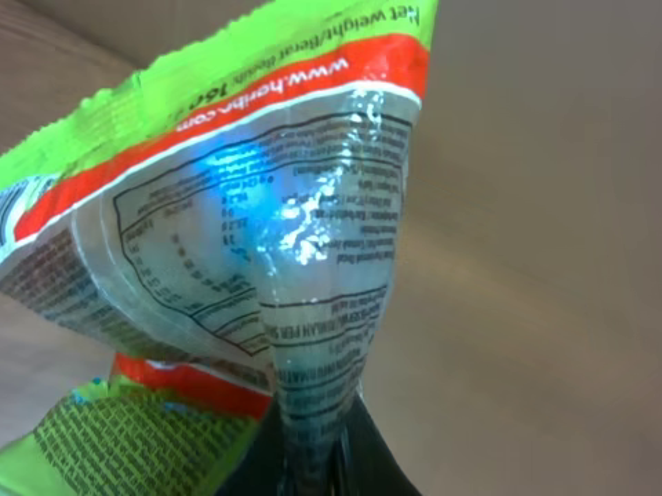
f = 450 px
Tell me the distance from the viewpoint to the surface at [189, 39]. 15.3 inches
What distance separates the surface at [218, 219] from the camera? 3.0 inches
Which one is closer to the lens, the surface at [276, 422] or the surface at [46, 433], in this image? The surface at [276, 422]
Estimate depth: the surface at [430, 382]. 15.6 inches
